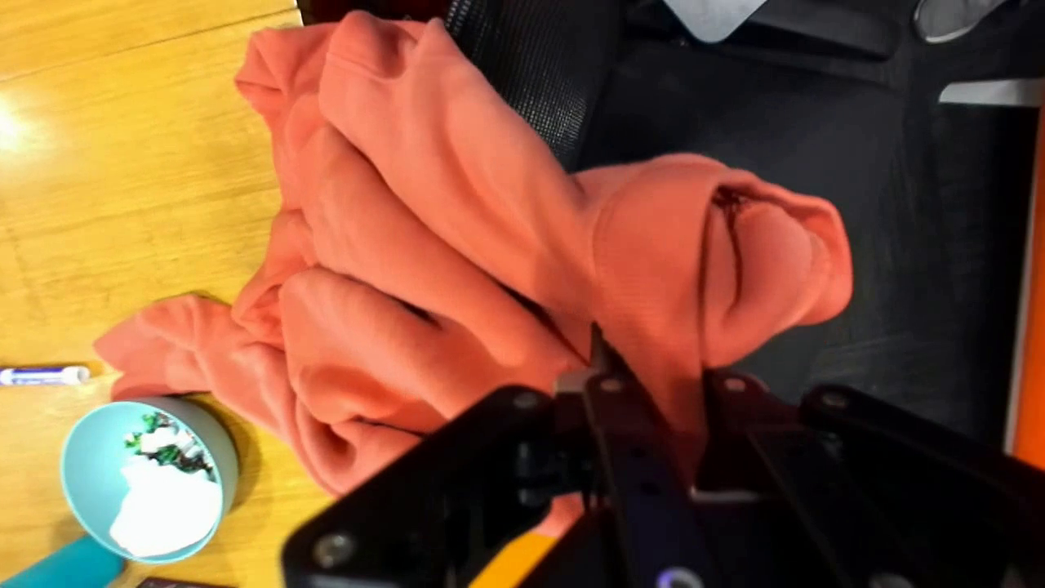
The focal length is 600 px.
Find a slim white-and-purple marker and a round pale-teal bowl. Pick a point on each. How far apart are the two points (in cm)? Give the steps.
Slim white-and-purple marker: at (45, 376), depth ~ 64.7 cm
Round pale-teal bowl: at (92, 465), depth ~ 63.6 cm
Gap in the image plane ~ 11.0 cm
Depth gap = 64.7 - 63.6 = 1.1 cm
Straight-line distance = sqrt(gap in the image plane**2 + depth gap**2) = sqrt(11.0**2 + 1.1**2) = 11.1 cm
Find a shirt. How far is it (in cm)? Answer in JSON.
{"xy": [457, 246], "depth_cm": 18.0}
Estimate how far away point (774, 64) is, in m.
0.780
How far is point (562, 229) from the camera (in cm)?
16.0
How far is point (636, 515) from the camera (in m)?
0.082
